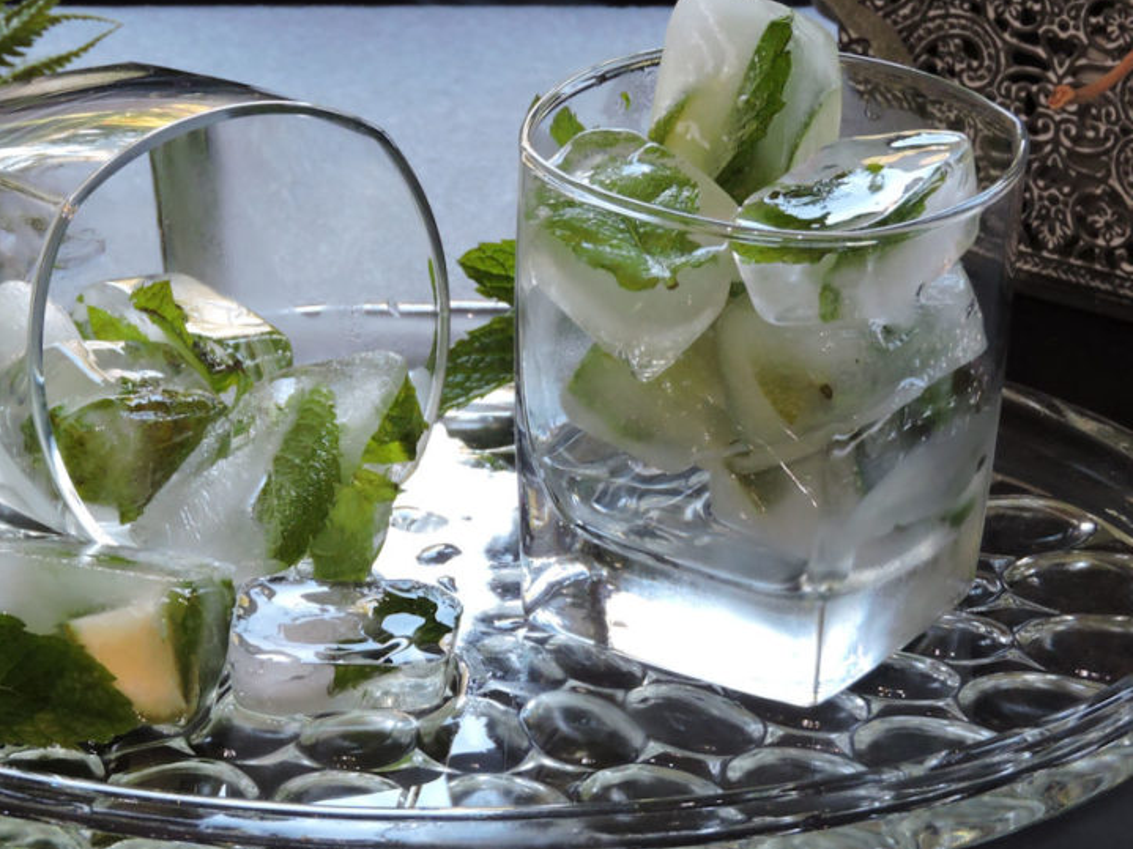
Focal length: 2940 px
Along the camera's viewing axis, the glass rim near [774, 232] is 43.0cm out.
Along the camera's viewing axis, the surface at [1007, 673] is 48.3cm out.
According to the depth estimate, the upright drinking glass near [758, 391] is 44.4cm from the camera.
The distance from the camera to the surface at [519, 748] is 46.6cm.
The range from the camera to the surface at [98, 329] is 52.2cm.
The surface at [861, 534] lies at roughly 45.4cm from the camera.
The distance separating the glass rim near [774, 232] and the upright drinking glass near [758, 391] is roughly 2.7cm.
